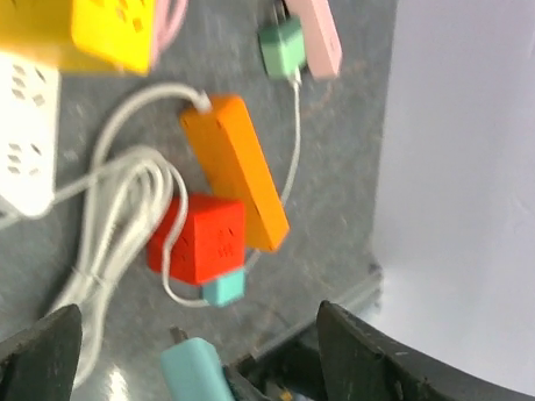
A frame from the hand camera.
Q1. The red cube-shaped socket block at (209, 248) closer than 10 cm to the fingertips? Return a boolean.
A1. false

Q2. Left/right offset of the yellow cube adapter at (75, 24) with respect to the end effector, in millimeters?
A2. 55 mm to the left or so.

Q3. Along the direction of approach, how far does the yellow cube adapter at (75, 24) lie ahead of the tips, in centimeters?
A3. Around 12.5 cm to go.

